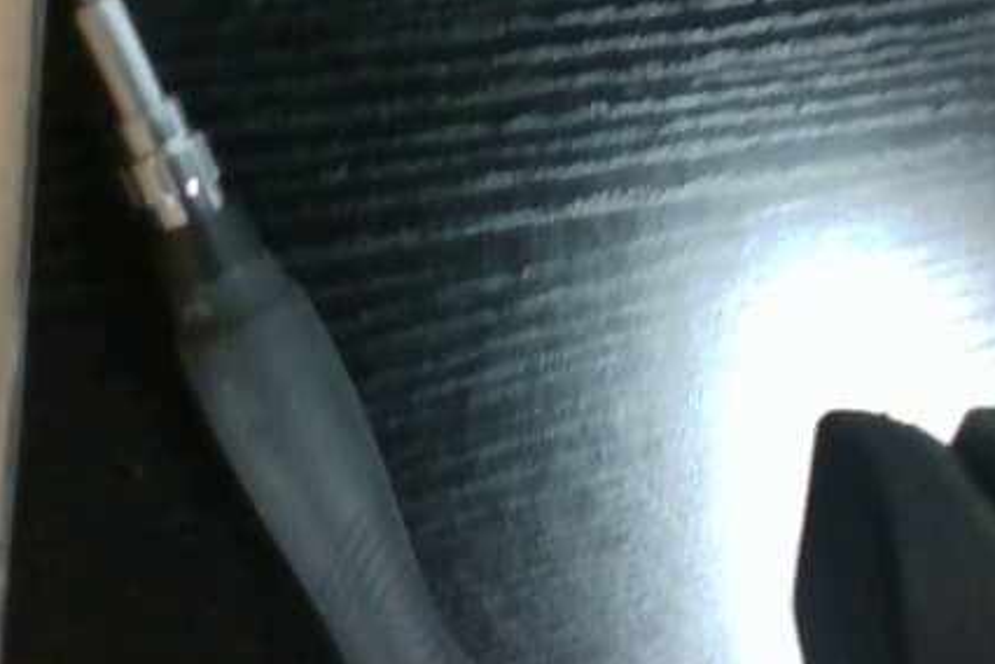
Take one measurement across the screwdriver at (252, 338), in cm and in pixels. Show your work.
True span ≈ 2.1 cm
Edge pixels: (184, 372), (314, 308)
Span in pixels = sqrt((314 - 184)^2 + (372 - 308)^2) = 145 px
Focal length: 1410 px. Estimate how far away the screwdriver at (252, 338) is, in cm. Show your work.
Distance from the camera = focal length * true span / span in pixels = 1410 * 2.1 / 145 = 20.4 cm
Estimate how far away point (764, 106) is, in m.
0.242
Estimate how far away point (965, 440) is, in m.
0.110
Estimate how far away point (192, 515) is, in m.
0.220
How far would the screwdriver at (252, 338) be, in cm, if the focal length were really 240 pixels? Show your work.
Distance from the camera = focal length * true span / span in pixels = 240 * 2.1 / 145 = 3.5 cm
